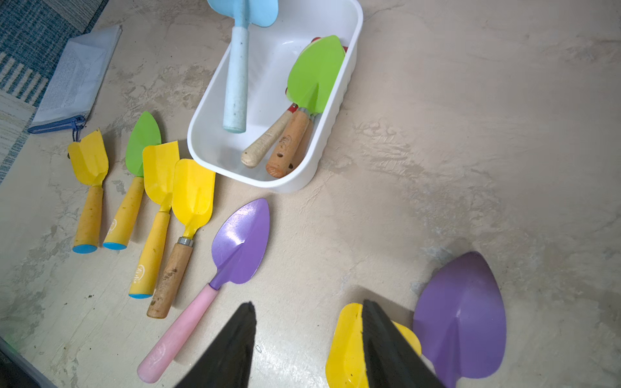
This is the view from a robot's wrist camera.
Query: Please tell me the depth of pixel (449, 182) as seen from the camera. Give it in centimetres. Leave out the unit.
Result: 24.4
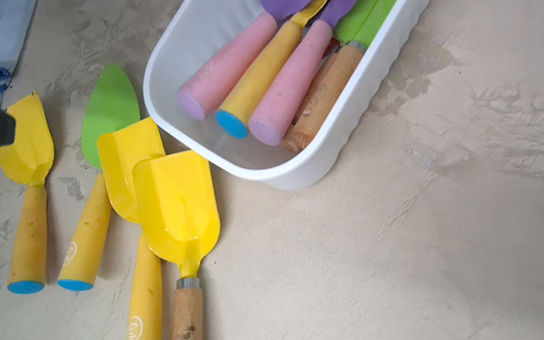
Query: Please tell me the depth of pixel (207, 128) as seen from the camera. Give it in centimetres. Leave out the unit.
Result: 29.5
